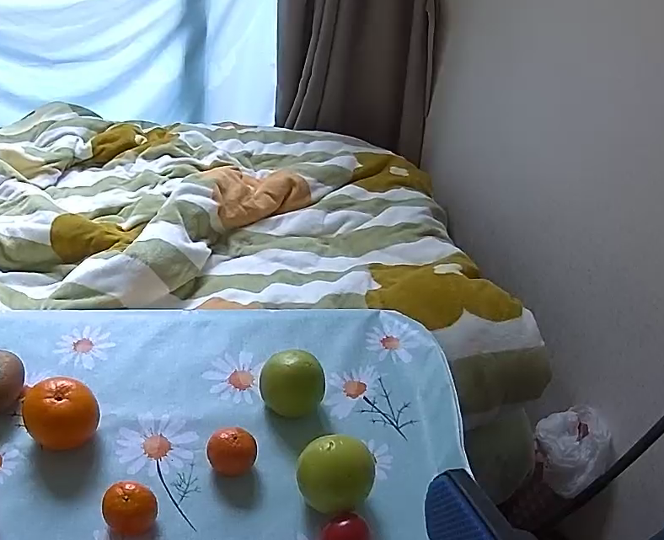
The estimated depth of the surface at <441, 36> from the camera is 1331 millimeters.
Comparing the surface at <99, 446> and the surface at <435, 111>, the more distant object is the surface at <435, 111>.
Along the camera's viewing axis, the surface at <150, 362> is 424 millimeters out.
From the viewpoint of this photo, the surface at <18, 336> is 416 millimeters away.
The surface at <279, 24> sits 1383 millimeters from the camera.
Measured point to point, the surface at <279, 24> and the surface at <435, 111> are 503 millimeters apart.
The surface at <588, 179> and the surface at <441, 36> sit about 694 millimeters from each other.
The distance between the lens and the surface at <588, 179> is 847 millimeters.
